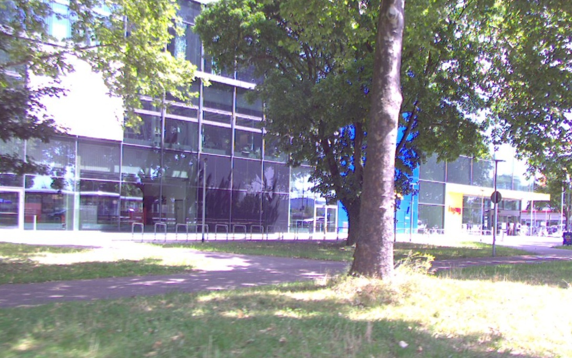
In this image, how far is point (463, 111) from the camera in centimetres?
3315

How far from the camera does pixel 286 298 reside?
7.72 meters

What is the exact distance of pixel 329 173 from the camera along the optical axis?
97.5 feet

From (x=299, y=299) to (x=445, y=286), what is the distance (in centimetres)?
284

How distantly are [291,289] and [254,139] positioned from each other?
123ft

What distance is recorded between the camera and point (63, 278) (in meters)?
12.4

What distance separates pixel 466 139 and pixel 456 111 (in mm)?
2183

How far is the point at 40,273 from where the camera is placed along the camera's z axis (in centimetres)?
1322

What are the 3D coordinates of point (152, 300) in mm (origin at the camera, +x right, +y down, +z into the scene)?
(-2067, 1800, 7982)

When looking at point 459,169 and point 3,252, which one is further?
point 459,169

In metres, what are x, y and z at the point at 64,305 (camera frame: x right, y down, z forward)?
(-3.26, 1.79, 7.61)

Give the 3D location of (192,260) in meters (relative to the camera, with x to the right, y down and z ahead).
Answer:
(-3.00, 2.52, 16.69)

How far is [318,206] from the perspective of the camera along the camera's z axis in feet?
138

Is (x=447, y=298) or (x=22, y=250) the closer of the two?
(x=447, y=298)

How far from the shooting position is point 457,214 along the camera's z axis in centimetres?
5571

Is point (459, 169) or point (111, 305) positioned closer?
point (111, 305)

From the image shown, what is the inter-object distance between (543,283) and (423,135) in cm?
2205

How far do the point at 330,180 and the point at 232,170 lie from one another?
1087 cm

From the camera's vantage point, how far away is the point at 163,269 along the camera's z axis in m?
14.8

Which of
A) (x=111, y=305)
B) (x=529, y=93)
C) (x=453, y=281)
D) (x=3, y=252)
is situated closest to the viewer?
(x=111, y=305)

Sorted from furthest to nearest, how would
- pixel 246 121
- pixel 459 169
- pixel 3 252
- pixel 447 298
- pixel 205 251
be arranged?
pixel 459 169
pixel 246 121
pixel 205 251
pixel 3 252
pixel 447 298

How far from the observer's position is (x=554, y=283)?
1052 centimetres

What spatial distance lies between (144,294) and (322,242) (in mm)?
21742
